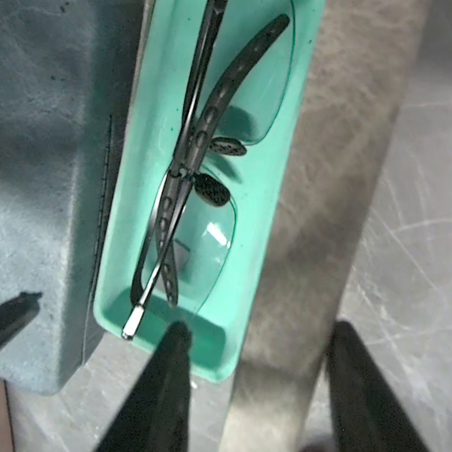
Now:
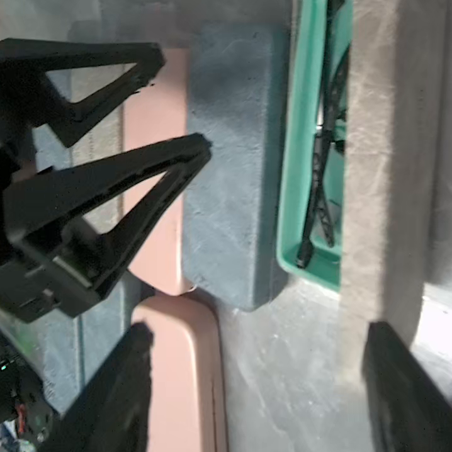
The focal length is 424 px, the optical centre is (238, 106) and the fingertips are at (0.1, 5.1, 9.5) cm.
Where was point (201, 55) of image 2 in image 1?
out of view
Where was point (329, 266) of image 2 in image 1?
[165, 325]
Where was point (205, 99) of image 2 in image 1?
out of view
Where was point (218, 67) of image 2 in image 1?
out of view
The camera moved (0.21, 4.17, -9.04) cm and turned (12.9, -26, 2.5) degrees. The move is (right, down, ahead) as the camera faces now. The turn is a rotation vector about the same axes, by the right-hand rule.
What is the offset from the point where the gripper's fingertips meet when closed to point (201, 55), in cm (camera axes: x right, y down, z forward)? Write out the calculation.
In image 1: out of view, so can't triangulate
Depth ≈ 26.0 cm
Right of the camera ≈ -2.3 cm
Down from the camera ≈ -2.9 cm
Offset = (right, down, depth) - fingertips = (-2.3, -2.9, 26.0) - (0.1, 5.1, 9.5) = (-2.4, -8.0, 16.5) cm
Would the fingertips close on that exact spot? no
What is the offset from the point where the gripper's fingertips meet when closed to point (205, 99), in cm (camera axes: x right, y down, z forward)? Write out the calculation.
In image 1: out of view, so can't triangulate
Depth ≈ 26.0 cm
Right of the camera = (x - centre x) · depth / focal length = (205 - 238) · 26.0 / 424 = -2.0 cm
Down from the camera = (y - centre y) · depth / focal length = (99 - 106) · 26.0 / 424 = -0.4 cm
Offset = (right, down, depth) - fingertips = (-2.0, -0.4, 26.0) - (0.1, 5.1, 9.5) = (-2.1, -5.5, 16.5) cm
Would the fingertips close on that exact spot? no
